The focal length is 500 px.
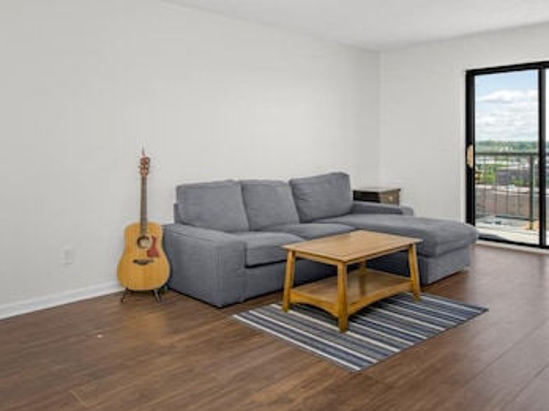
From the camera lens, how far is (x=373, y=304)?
12.3 feet

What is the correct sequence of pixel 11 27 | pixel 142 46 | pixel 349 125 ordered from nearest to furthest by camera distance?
pixel 11 27
pixel 142 46
pixel 349 125

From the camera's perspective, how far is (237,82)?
4818 mm

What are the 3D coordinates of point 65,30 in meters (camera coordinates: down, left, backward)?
(-1.29, 1.54, -3.45)

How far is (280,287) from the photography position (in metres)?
4.00

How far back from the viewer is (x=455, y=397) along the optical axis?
2414mm

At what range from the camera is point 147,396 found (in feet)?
7.60

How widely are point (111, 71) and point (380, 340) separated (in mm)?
2751

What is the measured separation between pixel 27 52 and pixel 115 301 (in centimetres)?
191

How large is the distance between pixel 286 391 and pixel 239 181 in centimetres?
255

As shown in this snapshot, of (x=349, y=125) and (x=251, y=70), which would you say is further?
(x=349, y=125)

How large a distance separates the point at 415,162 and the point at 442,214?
2.34 ft

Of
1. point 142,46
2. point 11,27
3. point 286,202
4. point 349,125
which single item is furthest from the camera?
point 349,125

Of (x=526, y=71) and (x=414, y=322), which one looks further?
(x=526, y=71)

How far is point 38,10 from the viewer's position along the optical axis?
10.8ft

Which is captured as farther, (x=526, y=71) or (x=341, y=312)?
(x=526, y=71)

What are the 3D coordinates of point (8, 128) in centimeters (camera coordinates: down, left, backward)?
(-53, 182, -322)

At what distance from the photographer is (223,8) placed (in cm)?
436

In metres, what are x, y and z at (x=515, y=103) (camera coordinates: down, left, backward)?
(-1.15, -2.64, -5.76)

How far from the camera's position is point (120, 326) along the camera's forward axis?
10.4 ft

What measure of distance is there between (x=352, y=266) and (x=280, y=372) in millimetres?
1997

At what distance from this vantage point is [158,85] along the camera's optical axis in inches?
162

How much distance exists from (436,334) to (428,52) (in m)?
4.09
